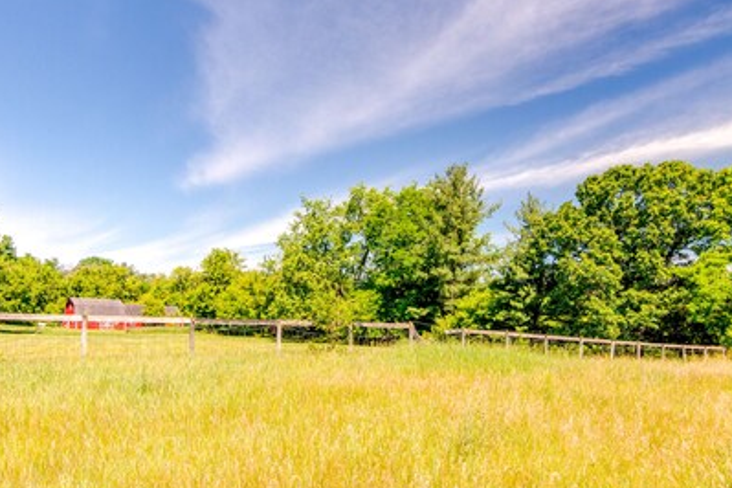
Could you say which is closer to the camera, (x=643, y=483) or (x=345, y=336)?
(x=643, y=483)

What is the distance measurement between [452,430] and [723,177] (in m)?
37.6

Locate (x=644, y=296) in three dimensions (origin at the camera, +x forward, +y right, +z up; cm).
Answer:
(3338, 1658, -302)

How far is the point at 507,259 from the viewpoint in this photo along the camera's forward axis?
122 ft

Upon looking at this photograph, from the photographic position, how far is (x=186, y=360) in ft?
41.2

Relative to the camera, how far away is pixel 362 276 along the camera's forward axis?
45030 mm

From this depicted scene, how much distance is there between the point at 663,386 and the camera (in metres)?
10.4

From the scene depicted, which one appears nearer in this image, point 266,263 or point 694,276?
point 694,276

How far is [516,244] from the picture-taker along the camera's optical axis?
36.8m

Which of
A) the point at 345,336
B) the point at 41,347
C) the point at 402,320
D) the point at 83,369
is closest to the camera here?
the point at 83,369

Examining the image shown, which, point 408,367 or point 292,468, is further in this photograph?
point 408,367

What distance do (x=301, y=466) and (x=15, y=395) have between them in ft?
16.4

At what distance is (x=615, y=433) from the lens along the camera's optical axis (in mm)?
6530

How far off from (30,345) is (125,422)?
13882 mm

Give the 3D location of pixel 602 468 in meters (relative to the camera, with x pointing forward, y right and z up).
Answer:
(5.27, 2.16, -2.05)

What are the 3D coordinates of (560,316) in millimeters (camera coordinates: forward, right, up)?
(33991, 11800, -4326)

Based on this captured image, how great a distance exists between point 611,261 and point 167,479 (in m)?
33.2

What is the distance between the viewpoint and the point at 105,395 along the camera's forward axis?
7.67 meters

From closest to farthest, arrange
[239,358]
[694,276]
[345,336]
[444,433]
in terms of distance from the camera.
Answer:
[444,433] → [239,358] → [345,336] → [694,276]

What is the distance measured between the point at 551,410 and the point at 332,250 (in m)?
37.3

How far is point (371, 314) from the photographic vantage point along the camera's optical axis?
138 ft

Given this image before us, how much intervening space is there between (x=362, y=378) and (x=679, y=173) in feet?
113

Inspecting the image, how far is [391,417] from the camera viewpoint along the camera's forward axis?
6881 mm
